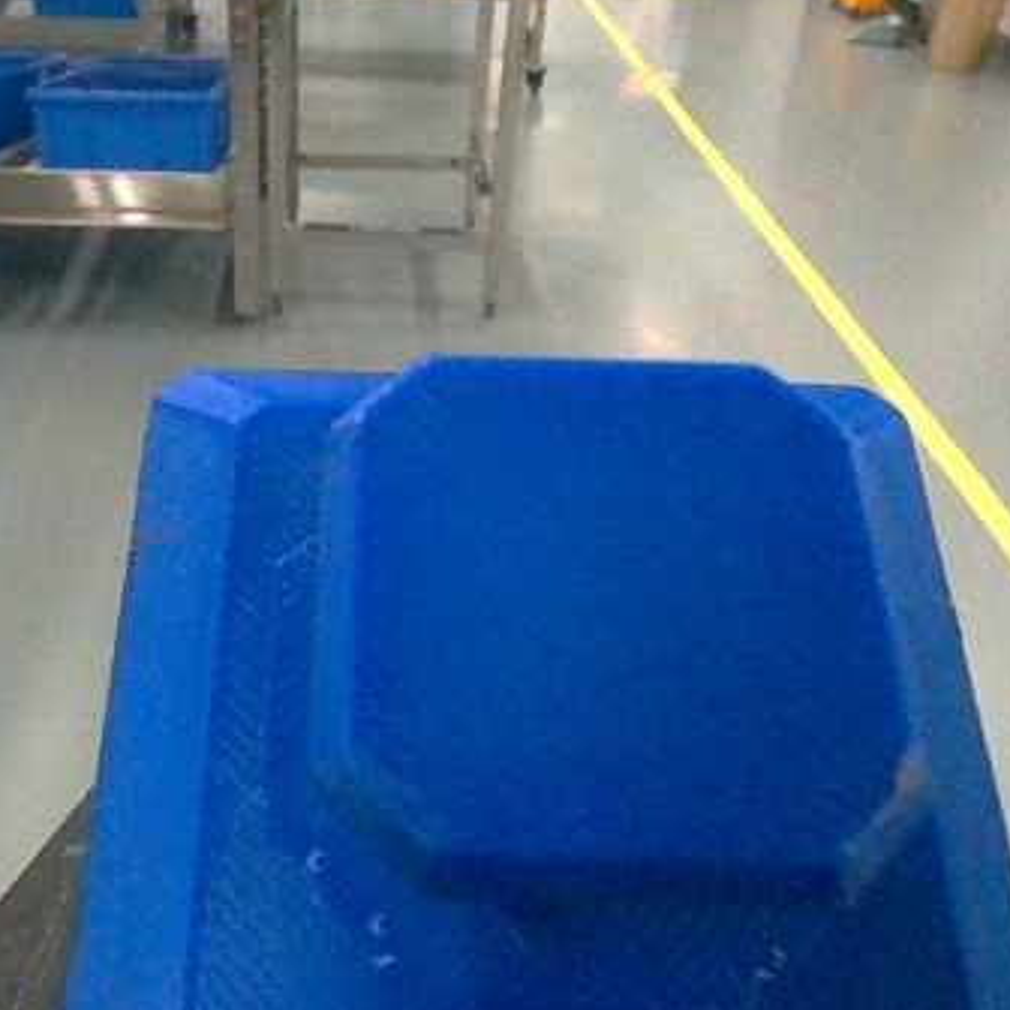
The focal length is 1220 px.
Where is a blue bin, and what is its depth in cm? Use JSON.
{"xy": [178, 130], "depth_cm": 227.5}
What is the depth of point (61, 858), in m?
0.069
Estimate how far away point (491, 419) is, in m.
0.066
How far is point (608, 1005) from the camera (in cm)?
6.1
